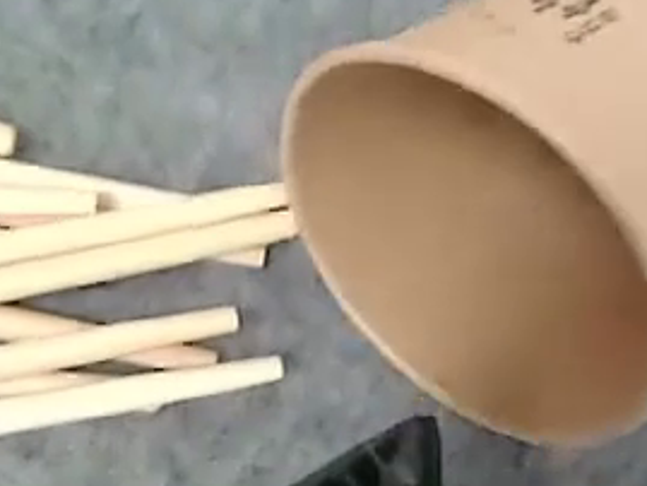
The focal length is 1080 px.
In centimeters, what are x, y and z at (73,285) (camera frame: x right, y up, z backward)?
(-4.1, -0.7, -19.1)

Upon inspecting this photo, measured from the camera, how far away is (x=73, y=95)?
205 mm

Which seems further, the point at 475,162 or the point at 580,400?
the point at 475,162

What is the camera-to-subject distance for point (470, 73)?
141 millimetres

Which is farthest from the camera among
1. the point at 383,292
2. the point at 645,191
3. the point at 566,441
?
the point at 383,292

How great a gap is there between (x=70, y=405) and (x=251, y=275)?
37 mm

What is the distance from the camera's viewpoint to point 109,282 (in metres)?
0.195

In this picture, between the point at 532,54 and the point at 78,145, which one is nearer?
the point at 532,54

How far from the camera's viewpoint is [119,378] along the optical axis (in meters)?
0.187

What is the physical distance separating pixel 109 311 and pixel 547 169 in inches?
3.33

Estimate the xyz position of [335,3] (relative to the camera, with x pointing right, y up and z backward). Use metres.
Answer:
(0.003, 0.048, -0.223)

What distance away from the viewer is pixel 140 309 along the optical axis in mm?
194

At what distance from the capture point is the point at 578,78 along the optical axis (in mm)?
145

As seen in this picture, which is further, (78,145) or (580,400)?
(78,145)

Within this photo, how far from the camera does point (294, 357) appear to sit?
0.196m

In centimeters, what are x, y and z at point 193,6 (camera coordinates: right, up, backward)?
(-2.4, 4.5, -21.7)

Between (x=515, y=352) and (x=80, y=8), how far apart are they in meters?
0.101

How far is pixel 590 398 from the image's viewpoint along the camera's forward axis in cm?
17.6

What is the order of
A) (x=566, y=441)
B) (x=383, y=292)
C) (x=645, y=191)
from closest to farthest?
1. (x=645, y=191)
2. (x=566, y=441)
3. (x=383, y=292)

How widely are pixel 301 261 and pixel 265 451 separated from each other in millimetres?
35

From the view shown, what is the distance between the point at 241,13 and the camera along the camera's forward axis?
0.218m
